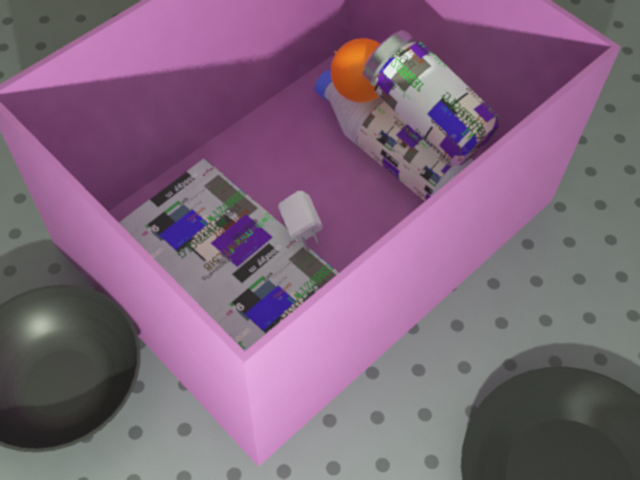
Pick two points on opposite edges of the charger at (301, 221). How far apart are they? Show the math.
Physical size: about 3.1 cm
Endpoints: (287, 228), (317, 214)
Apparent size = sqrt((317 - 287)^2 + (228 - 214)^2) = 33 px
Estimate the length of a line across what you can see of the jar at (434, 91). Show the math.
Physical size: about 5.9 cm
Endpoints: (405, 121), (453, 73)
Apparent size = sqrt((453 - 405)^2 + (121 - 73)^2) = 68 px
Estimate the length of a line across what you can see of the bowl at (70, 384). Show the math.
Physical size: about 14.2 cm
Endpoints: (70, 285), (70, 445)
Apparent size = 445 - 285 = 160 px
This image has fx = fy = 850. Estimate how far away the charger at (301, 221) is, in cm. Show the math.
Distance from the camera = focal length * physical size / apparent size = 850 * 3.1 / 33 = 79.8 cm
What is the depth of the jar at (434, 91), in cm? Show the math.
Distance from the camera = focal length * physical size / apparent size = 850 * 5.9 / 68 = 73.8 cm
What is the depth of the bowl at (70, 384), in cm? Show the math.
Distance from the camera = focal length * physical size / apparent size = 850 * 14.2 / 160 = 75.4 cm
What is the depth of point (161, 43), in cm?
74.1
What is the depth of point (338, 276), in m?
0.565
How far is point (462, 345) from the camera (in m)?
0.782
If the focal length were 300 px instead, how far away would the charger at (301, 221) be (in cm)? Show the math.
Distance from the camera = focal length * physical size / apparent size = 300 * 3.1 / 33 = 28.2 cm
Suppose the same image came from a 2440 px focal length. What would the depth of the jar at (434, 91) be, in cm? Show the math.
Distance from the camera = focal length * physical size / apparent size = 2440 * 5.9 / 68 = 211.7 cm
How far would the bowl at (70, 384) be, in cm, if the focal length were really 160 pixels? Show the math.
Distance from the camera = focal length * physical size / apparent size = 160 * 14.2 / 160 = 14.2 cm
